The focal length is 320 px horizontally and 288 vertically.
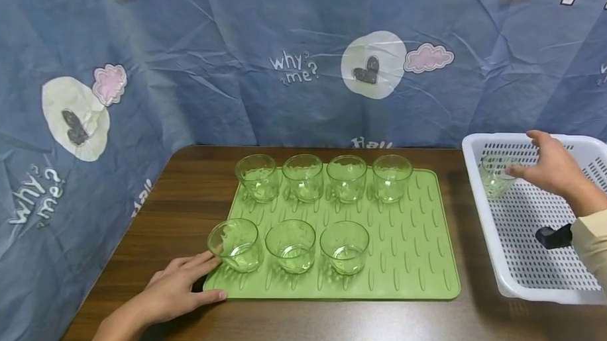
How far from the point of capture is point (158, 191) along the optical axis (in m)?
0.709

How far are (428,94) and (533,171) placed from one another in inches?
11.17

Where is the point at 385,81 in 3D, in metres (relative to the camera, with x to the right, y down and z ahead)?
(0.151, -0.180, 0.583)

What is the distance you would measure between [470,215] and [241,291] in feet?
1.381

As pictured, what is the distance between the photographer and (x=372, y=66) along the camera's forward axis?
0.555 m

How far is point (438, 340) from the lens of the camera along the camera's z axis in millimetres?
409

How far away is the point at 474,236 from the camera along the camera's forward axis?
1.694 feet

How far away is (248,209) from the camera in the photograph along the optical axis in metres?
0.629

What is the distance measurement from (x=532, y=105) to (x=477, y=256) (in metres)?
0.357

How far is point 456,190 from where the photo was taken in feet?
1.976

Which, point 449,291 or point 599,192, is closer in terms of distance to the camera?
point 599,192

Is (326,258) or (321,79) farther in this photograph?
(321,79)

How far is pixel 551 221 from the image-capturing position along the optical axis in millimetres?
410

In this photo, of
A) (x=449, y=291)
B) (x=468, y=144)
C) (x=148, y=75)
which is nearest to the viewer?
(x=449, y=291)

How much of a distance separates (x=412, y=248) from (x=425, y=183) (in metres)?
0.168

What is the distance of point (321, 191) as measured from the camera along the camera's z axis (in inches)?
24.79

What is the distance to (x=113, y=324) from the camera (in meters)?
0.406

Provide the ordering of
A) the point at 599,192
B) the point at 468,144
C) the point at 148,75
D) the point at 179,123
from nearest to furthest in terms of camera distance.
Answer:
the point at 599,192, the point at 468,144, the point at 148,75, the point at 179,123

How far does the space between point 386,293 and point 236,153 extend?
0.488m

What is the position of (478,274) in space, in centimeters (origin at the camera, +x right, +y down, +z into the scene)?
(28.1, 18.7, 46.7)

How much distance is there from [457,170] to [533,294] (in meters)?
0.350

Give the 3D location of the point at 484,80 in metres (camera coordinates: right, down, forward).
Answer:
(0.342, -0.191, 0.573)

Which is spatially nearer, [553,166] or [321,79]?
[553,166]
